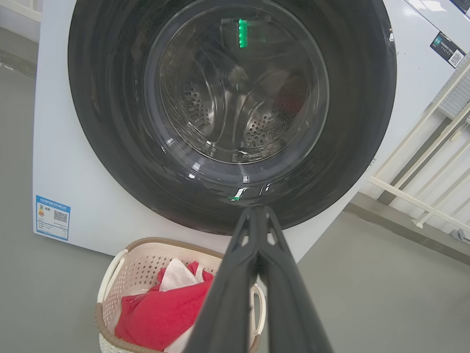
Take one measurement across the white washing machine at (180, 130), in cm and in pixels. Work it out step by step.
Real size ~ 64.1 cm
Edges: (34, 130), (409, 130)
Size in the image = 409 - 34 = 375 px
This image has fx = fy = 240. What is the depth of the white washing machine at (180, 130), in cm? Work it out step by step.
Depth = focal length * real size / size in the image = 240 * 64.1 / 375 = 41.0 cm
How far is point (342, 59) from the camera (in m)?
0.356
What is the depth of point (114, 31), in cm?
32.2
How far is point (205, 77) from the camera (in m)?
0.400
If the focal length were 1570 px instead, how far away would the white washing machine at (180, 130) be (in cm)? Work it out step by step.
Depth = focal length * real size / size in the image = 1570 * 64.1 / 375 = 268.4 cm
